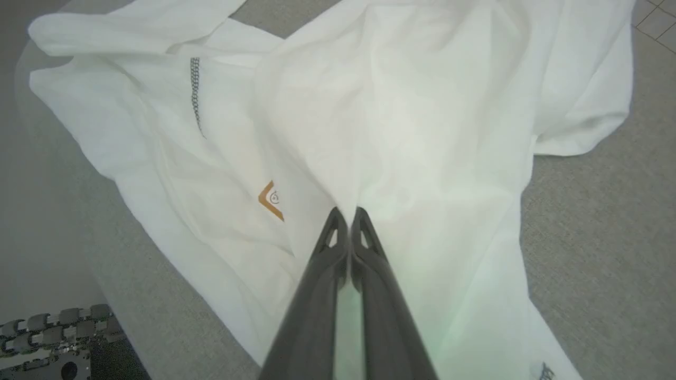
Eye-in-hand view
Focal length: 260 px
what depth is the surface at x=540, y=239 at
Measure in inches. I'd say 5.3 in.
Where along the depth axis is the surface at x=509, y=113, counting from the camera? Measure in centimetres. The surface at x=509, y=113 sits about 13.3 cm away.
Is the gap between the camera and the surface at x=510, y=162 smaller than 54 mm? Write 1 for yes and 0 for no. 0
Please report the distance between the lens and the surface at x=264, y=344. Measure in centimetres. Roughly 13.3 cm from the viewpoint.
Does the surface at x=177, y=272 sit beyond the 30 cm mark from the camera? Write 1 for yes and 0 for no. 0
